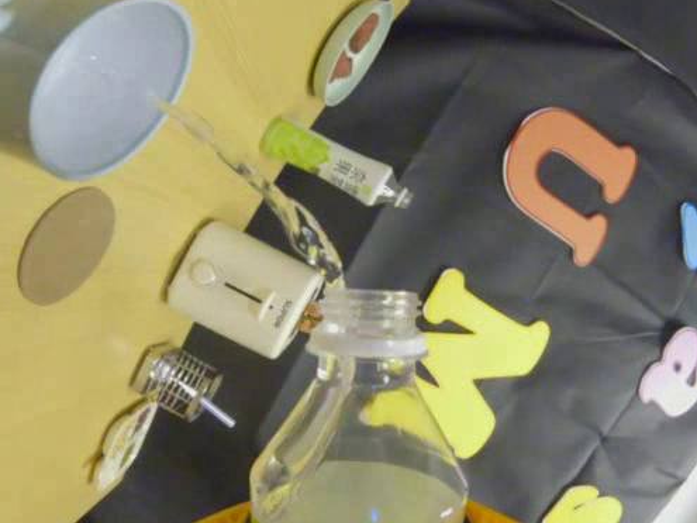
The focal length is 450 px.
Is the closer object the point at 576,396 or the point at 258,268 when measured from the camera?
the point at 258,268

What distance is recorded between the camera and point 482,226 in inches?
32.60

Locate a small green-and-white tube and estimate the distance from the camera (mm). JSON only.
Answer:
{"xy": [333, 161], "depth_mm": 546}

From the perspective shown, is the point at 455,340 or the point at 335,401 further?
the point at 455,340

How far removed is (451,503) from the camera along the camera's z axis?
0.327 feet

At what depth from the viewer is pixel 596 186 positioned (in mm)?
846

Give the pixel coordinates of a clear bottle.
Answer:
(356, 508)

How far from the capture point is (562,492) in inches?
34.19

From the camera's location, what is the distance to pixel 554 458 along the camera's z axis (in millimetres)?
872

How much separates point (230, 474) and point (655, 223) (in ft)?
3.675

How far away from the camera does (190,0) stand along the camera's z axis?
0.882ft

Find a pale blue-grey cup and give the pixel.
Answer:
(54, 78)

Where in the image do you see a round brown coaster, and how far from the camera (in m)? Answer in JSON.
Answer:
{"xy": [66, 245], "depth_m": 0.308}

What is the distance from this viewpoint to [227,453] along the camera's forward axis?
2.604 ft

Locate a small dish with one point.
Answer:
(351, 50)

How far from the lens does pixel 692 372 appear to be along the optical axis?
891 millimetres

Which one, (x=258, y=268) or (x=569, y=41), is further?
(x=569, y=41)

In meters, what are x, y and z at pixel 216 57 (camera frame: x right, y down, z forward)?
(-0.117, -0.213, 0.355)

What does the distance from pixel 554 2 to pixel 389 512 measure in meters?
1.151

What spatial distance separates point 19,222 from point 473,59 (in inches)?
33.38

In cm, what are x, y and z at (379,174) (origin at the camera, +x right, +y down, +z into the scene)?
(3.7, -12.4, 54.8)

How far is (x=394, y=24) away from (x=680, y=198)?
0.785 metres
